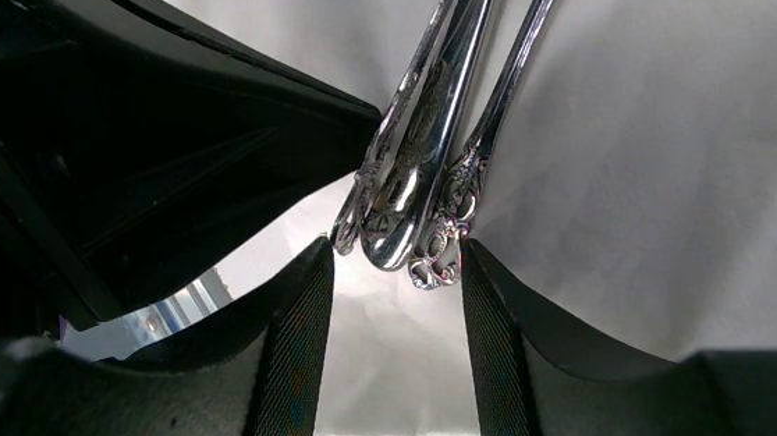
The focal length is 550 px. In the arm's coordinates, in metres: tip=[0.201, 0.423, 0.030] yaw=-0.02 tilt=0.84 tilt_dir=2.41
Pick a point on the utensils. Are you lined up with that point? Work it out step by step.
Utensils: at (465, 59)
Where the gripper would land, going straight down: (404, 243)
Gap right in the image: about 0.015 m
Gap up in the image: about 0.052 m
Image right, in the arm's axes = (cos(yaw), sin(yaw)) = (cos(-0.02), sin(-0.02)) = (1.000, -0.020)
Image up, in the arm's axes = (-sin(yaw), cos(yaw)) = (0.020, 1.000)
Move = gap right * image right + gap up * image up = 0.015 * (1.000, -0.020) + 0.052 * (0.020, 1.000) = (0.016, 0.052) m
New position = tip + move = (0.201, 0.423) + (0.016, 0.052) = (0.217, 0.475) m
Length of the move = sqrt(0.016^2 + 0.052^2) = 0.054 m
Lined up (within 0.02 m)? 0.054 >= 0.02, so no
